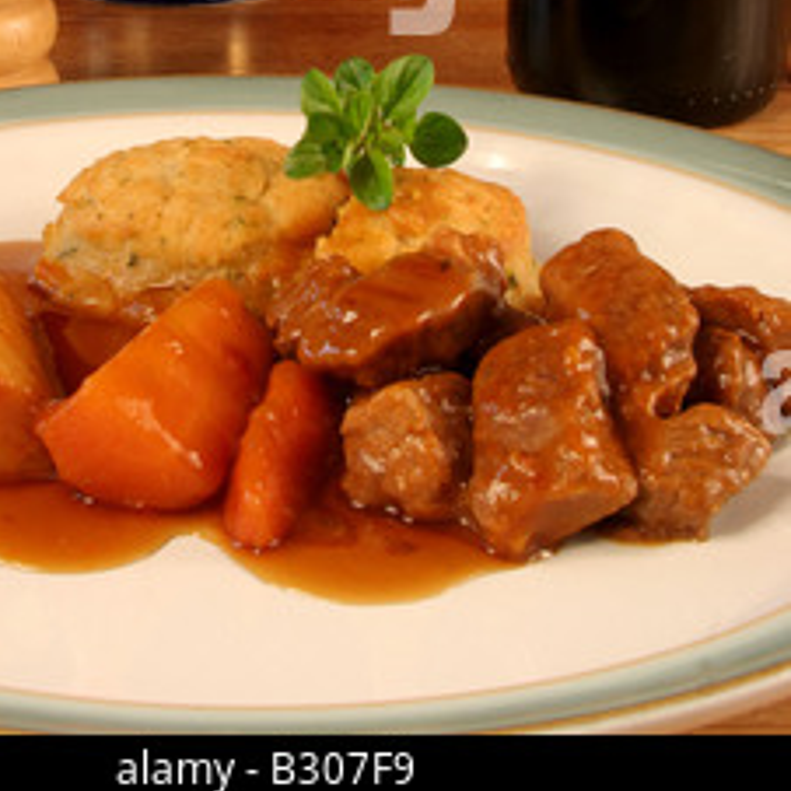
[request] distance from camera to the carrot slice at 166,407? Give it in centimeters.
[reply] 60.5 cm
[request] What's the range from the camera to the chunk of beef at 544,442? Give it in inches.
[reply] 22.7 in
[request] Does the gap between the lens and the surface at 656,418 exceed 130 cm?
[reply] Nope
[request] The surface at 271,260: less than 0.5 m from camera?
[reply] Nope
